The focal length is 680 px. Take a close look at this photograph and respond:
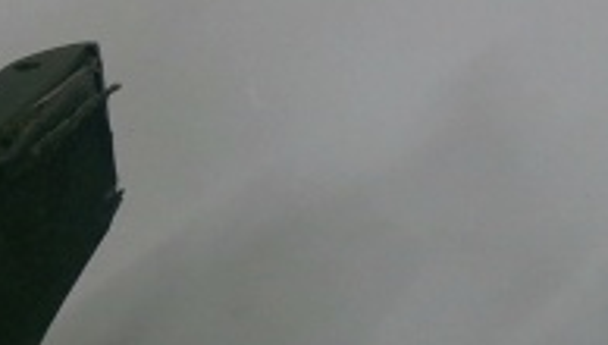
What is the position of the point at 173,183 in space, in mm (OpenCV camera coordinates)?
(-26, 2, 140)

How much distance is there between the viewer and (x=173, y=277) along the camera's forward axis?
13.2 cm

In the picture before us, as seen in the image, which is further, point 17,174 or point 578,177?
point 578,177

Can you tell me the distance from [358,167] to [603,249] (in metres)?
0.05

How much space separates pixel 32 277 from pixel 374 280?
0.07 m

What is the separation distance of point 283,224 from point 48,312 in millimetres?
59

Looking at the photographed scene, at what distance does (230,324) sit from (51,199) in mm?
54

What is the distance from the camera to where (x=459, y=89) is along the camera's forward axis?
0.15m

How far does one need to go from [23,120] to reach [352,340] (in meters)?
0.07

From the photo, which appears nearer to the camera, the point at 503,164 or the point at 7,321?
the point at 7,321

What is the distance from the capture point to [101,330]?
12.7 centimetres

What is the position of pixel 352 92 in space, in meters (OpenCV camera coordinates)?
(0.011, -0.018, 0.151)

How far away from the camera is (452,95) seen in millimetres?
152

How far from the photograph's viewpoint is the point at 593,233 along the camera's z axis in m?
0.14

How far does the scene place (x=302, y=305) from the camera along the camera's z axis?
13.2 centimetres

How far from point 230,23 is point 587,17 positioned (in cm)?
8.9

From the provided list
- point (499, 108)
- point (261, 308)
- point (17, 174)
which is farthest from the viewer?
point (499, 108)

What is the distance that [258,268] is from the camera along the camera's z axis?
0.13 m

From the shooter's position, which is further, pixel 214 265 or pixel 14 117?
pixel 214 265

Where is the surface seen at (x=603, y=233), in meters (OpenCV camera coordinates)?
(0.063, 0.013, 0.142)

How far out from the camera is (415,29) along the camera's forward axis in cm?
15.8

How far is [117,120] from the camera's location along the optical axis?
144mm

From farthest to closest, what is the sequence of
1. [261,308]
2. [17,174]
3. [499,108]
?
[499,108]
[261,308]
[17,174]
